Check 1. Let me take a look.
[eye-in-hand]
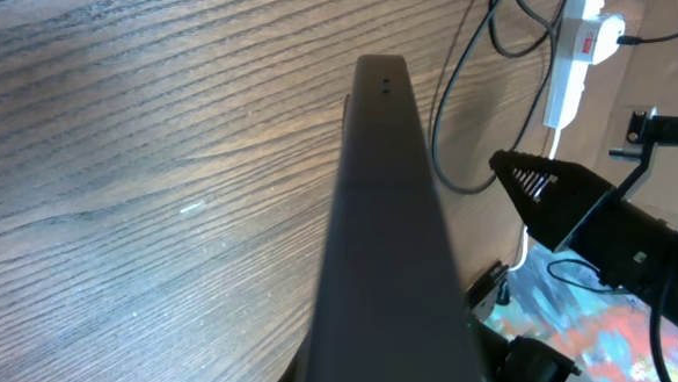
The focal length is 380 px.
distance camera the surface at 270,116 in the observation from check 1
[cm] 23.8 centimeters or so.
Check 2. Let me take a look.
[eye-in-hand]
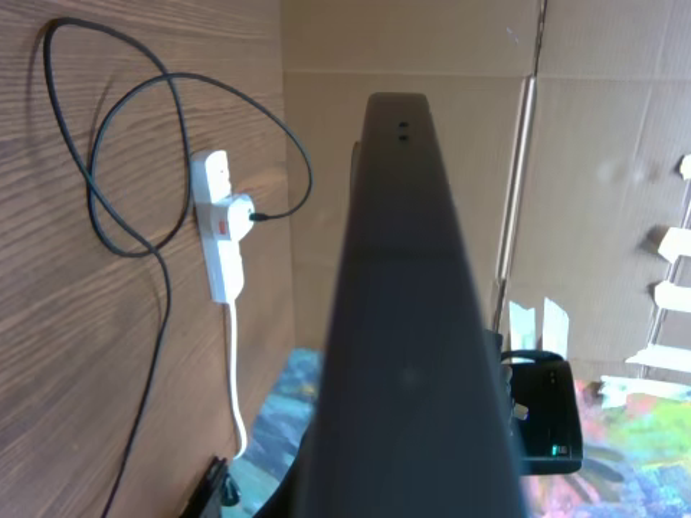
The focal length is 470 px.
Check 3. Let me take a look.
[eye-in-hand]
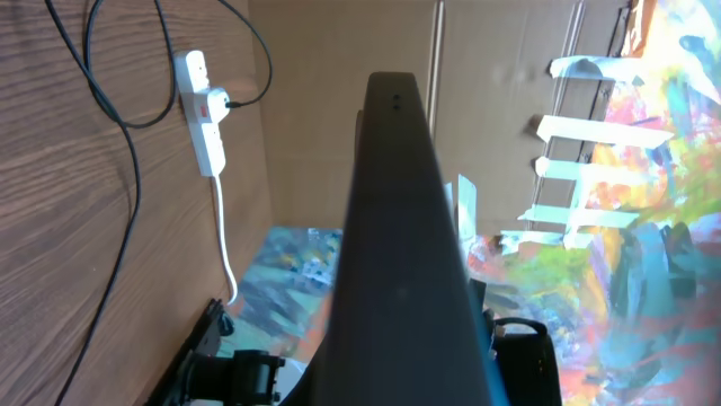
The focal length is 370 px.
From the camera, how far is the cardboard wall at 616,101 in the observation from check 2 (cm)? 76.2 centimeters from the camera.
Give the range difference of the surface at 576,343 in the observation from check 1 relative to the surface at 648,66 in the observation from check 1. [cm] Close to 35.4 centimeters.
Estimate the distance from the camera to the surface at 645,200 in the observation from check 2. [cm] Maybe 81.2 centimeters.
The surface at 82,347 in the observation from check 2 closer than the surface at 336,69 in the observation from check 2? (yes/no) Yes.
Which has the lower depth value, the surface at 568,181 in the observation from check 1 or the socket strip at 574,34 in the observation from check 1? Closer: the surface at 568,181 in the observation from check 1
